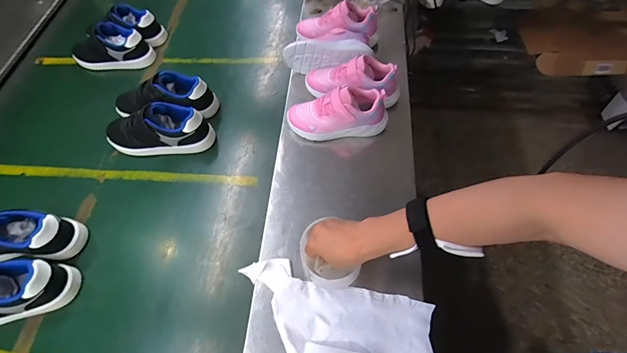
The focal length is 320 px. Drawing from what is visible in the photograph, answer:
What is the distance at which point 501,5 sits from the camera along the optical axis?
103.1 centimetres

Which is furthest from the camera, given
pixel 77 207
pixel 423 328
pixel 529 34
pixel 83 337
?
pixel 529 34

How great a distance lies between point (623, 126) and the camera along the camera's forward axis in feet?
4.140

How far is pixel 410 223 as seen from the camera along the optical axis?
35.3 centimetres

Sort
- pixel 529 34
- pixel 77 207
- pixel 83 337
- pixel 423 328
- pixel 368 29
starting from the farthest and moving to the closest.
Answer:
pixel 529 34 > pixel 368 29 > pixel 77 207 > pixel 83 337 > pixel 423 328

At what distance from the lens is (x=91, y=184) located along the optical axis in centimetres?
67.2

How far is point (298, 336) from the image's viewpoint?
0.470 metres

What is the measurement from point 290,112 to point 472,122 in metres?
1.097

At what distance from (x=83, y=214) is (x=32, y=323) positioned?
19.8cm

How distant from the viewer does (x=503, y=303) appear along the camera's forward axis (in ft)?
3.610

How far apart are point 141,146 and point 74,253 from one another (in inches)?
9.21

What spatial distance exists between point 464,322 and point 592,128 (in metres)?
0.965

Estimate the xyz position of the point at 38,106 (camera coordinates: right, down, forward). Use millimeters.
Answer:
(-682, -175, 803)

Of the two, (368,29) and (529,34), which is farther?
(529,34)

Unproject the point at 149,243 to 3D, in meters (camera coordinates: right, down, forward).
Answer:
(-0.310, 0.126, 0.611)

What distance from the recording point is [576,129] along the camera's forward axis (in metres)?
1.346

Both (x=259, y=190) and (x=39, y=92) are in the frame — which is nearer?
(x=259, y=190)

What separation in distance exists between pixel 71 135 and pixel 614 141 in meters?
1.899

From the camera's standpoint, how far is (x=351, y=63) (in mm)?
635

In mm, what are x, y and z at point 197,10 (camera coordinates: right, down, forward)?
(-340, -485, 946)

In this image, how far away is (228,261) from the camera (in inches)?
22.60

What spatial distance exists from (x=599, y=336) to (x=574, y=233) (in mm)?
1113

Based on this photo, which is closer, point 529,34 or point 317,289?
point 317,289
